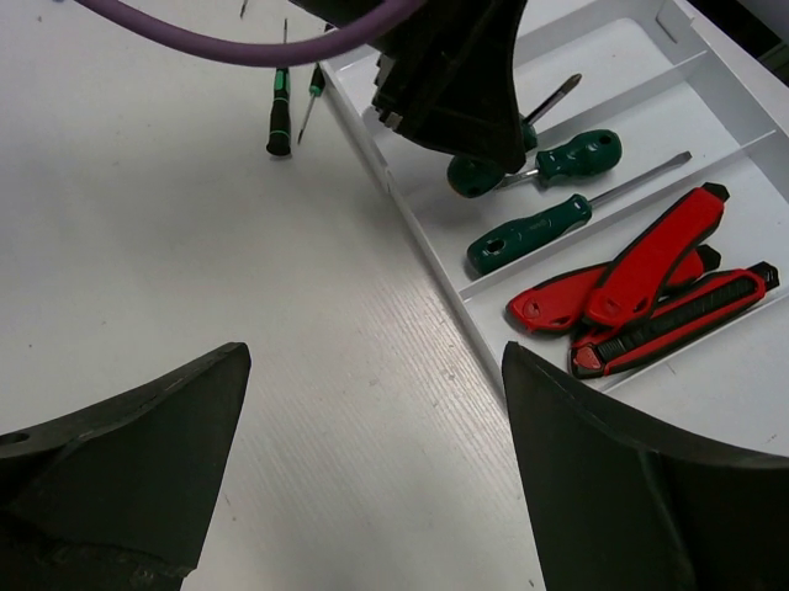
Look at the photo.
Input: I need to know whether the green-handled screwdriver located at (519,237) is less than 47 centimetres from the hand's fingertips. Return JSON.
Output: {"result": true}
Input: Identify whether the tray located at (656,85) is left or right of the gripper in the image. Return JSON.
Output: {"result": "right"}
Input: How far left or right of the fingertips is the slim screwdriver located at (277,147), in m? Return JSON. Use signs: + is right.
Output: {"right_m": -0.092}
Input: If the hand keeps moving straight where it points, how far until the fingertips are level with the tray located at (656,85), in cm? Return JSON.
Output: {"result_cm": 29.6}
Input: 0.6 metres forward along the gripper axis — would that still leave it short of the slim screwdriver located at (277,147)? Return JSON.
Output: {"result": false}
